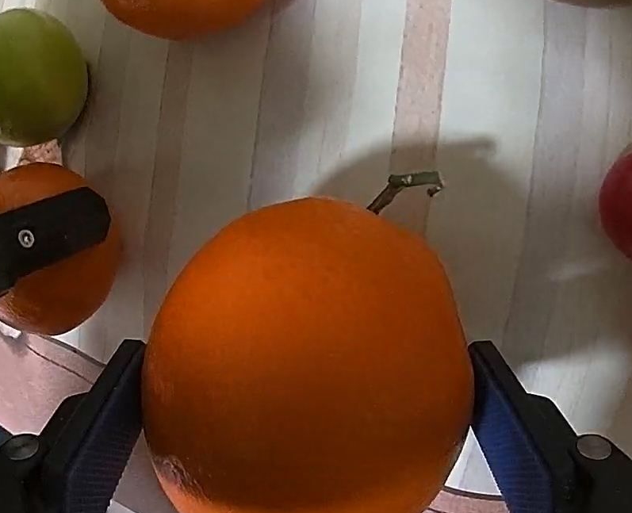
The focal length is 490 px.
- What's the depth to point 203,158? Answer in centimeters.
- Point 203,158 sits about 14.0 cm away.
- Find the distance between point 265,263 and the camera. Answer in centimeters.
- Roughly 8.5 cm.
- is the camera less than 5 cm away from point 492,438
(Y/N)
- N
